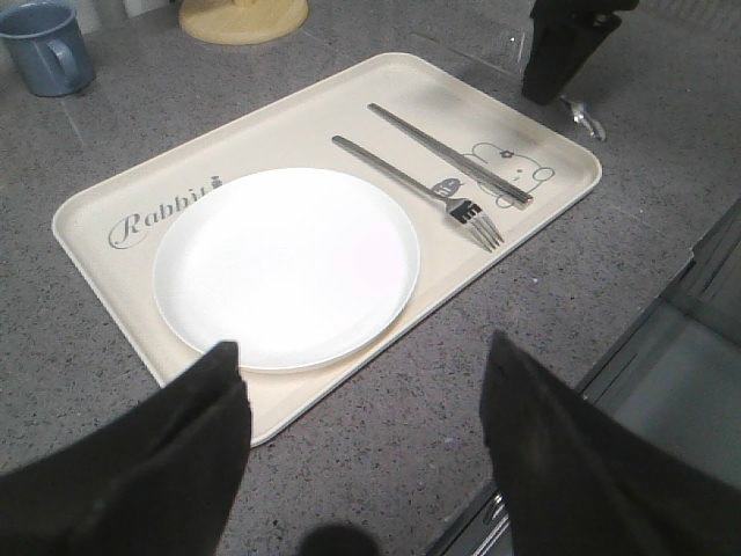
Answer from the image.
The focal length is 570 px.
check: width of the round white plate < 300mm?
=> Yes
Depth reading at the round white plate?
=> Somewhere near 411mm.
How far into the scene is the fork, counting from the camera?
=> It's roughly 425mm from the lens.
